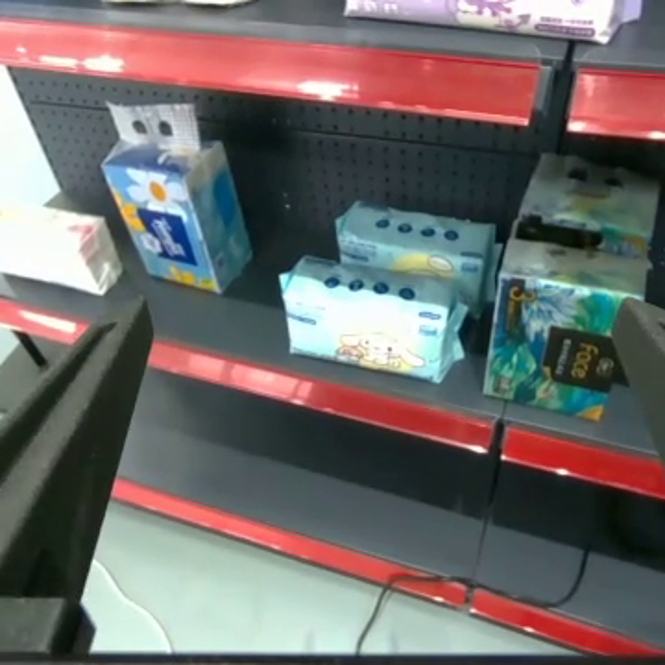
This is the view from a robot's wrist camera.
What would the shelved tissue pack at pixel (x=375, y=316) measure tip to tip, in millimeters?
Answer:
about 204 millimetres
Tell me how wide the shelved tissue pack at pixel (x=375, y=316) is. Give it in millimeters.
Answer:
about 117 millimetres
What distance is the shelved tissue pack at pixel (x=375, y=316) from the camera at, in millimeters?
Answer:
about 689 millimetres
